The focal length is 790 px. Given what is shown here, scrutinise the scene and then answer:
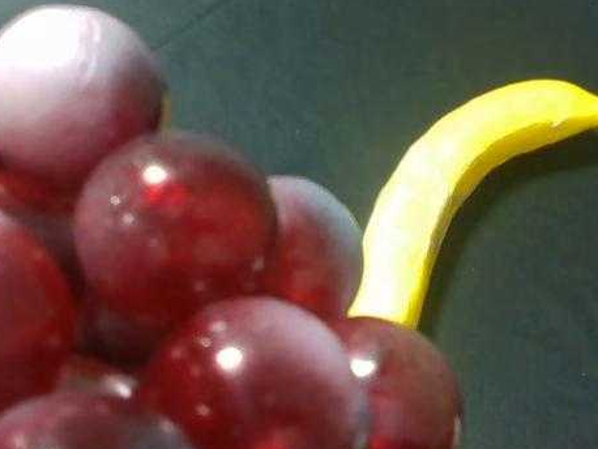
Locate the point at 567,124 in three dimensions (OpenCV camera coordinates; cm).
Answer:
(12.7, -4.7, 39.1)

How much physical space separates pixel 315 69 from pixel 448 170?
121mm

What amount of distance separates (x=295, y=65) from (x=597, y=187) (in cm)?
17.6

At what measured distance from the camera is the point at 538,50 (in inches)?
17.66

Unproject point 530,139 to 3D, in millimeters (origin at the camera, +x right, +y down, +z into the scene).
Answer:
(111, -41, 392)

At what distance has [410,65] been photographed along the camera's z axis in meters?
0.452

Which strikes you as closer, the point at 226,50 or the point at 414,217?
the point at 414,217

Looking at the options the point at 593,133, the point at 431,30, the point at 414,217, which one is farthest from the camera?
the point at 431,30

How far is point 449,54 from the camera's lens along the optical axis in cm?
45.4

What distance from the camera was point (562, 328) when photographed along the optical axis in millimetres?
357

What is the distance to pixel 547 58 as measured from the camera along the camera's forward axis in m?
0.444

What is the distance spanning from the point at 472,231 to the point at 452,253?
16 millimetres

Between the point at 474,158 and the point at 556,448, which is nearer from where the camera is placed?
the point at 556,448

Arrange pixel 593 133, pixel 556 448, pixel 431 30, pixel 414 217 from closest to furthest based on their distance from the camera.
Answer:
1. pixel 556 448
2. pixel 414 217
3. pixel 593 133
4. pixel 431 30

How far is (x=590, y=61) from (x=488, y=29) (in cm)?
5.8

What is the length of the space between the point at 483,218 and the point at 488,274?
3.1cm

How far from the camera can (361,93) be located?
445 millimetres

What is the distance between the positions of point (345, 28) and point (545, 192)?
0.157m

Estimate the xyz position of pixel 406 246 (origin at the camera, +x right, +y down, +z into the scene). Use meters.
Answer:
(0.048, 0.010, 0.356)

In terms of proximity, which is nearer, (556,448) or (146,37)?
(556,448)

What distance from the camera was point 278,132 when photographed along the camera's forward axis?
0.436 m

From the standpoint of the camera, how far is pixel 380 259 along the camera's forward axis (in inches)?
13.90

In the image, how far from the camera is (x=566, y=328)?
0.357m
